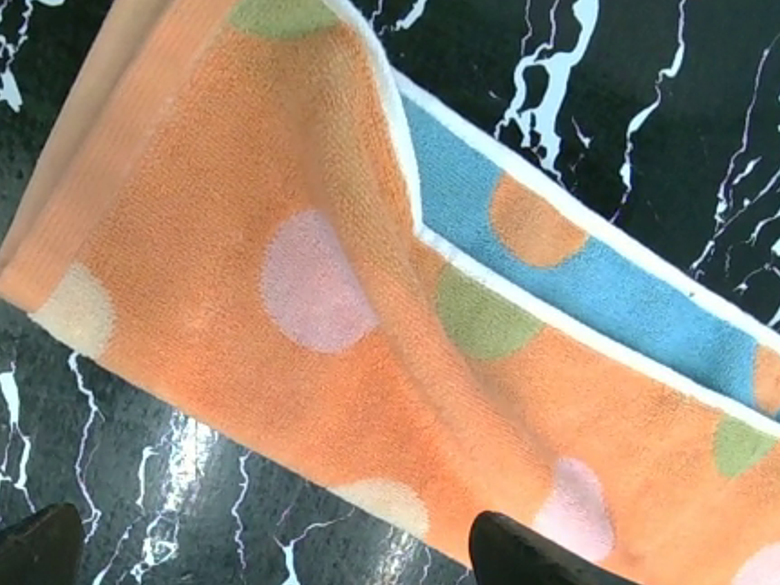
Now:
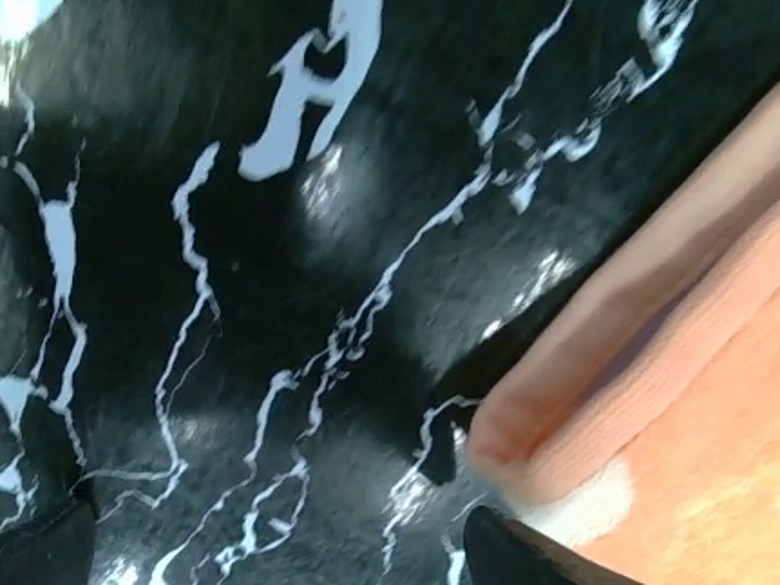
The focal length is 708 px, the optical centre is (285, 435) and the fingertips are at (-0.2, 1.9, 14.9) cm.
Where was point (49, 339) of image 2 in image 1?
[9, 447]
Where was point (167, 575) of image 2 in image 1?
out of view
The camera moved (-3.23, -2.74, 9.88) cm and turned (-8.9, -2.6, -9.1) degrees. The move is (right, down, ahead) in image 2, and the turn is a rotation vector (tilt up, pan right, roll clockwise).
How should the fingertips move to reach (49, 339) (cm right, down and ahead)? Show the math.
In image 1: (9, 447)
Lens distortion: small
Without the rotation = (9, 447) rotated by (8.9, 2.6, 9.1) degrees = (52, 296)
Shift in y = 296 - 339 = -43 px
Pixels from centre = 296 - 435 = -139 px
Depth = (focal length * move down - pixels from centre * move ahead) / shift = (708 * (-2.74) - (-139) * 9.88) / (-43) = (-1939.92 - (-1373.32)) / (-43) = -566.6 / (-43) = 13.2 cm
Right of the camera = (x - centre x) * depth / focal length = (49 - 285) * 13.2 / 708 = -4.4 cm
Down from the camera = (y - centre y) * depth / focal length = (339 - 435) * 13.2 / 708 = -1.8 cm
Offset = (right, down, depth) - fingertips = (-4.4, -1.8, 13.2) - (-0.2, 1.9, 14.9) = (-4.2, -3.7, -1.7) cm
Between the fingers? no
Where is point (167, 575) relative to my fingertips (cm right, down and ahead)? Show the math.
In image 1: out of view, so can't triangulate
Depth: about 16.4 cm
Right of the camera = (x - centre x) * depth / focal length = (167 - 285) * 16.4 / 708 = -2.7 cm
Down from the camera = (y - centre y) * depth / focal length = (575 - 435) * 16.4 / 708 = 3.2 cm
Offset = (right, down, depth) - fingertips = (-2.7, 3.2, 16.4) - (-0.2, 1.9, 14.9) = (-2.5, 1.3, 1.5) cm
Between the fingers? no
